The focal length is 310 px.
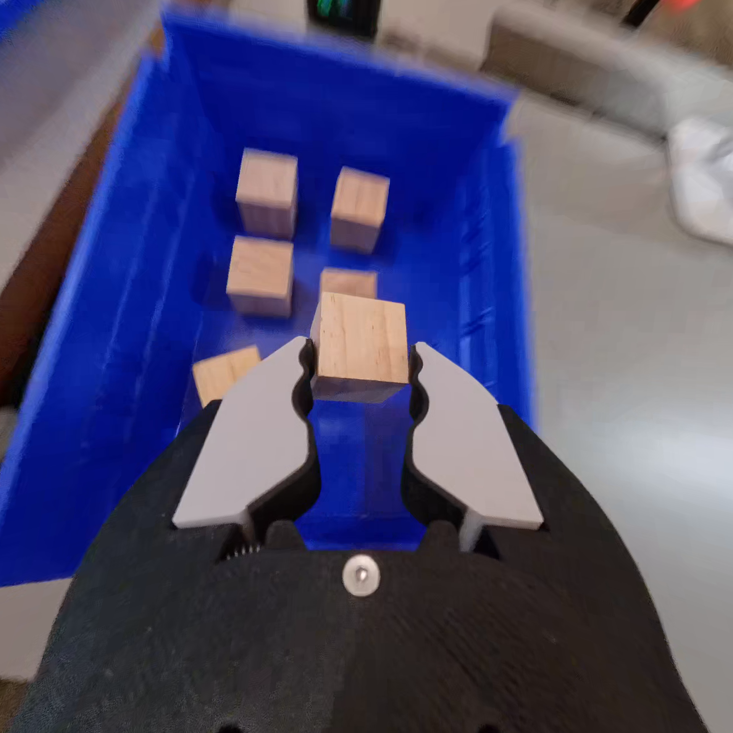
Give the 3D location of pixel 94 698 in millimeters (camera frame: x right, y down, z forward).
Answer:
(-34, 42, 38)

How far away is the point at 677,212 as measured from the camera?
0.35m

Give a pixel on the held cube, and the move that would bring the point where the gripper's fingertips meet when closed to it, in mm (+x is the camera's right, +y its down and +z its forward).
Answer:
[348, 283], offset (-11, -49, 73)

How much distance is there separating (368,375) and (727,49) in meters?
3.25

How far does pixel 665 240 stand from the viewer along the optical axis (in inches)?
13.47

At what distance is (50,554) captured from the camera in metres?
0.13

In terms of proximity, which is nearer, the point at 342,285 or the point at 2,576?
the point at 2,576

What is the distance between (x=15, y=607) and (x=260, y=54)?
1.158 feet

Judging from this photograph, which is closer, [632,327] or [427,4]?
[632,327]

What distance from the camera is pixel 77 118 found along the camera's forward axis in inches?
8.81

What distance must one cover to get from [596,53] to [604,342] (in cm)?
40.0

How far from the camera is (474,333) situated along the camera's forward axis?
202 millimetres

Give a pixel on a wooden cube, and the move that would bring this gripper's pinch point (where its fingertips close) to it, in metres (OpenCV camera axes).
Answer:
[362, 344], offset (0.000, 0.000, -0.018)

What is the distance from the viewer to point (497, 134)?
0.20m

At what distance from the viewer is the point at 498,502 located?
2.57 inches

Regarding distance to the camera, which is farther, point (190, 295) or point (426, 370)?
point (190, 295)

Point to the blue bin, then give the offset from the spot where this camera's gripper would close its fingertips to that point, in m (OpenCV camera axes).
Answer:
(131, 325), offset (-0.122, -0.012, 0.016)

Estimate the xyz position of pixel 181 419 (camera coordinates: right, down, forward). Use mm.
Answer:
(-128, 37, 213)

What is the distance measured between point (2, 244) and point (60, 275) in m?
0.03

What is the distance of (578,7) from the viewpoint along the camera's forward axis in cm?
162.8
